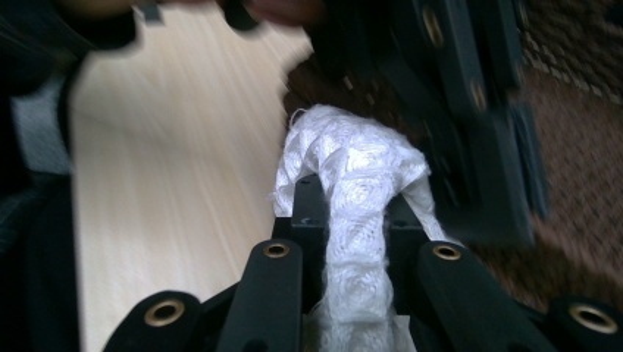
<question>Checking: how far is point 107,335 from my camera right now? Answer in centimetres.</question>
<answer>16.7 cm</answer>
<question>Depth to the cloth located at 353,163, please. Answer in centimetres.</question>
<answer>8.2 cm</answer>
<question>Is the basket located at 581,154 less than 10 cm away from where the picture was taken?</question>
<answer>no</answer>
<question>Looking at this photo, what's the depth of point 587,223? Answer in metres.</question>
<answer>0.247 m</answer>
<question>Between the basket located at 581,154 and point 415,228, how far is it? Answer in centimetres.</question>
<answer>32.4 cm</answer>
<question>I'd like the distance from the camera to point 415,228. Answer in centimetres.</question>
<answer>7.3 cm</answer>
